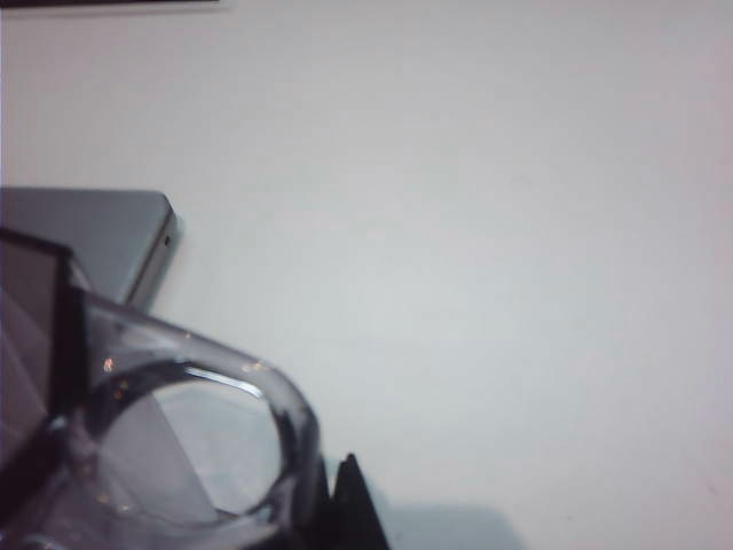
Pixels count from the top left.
<question>I need to know: is pixel (434, 246) over 490 millimetres from the camera? Answer in JSON.</question>
<answer>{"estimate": false}</answer>
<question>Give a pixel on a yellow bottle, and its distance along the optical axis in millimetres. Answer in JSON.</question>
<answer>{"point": null, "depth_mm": null}</answer>
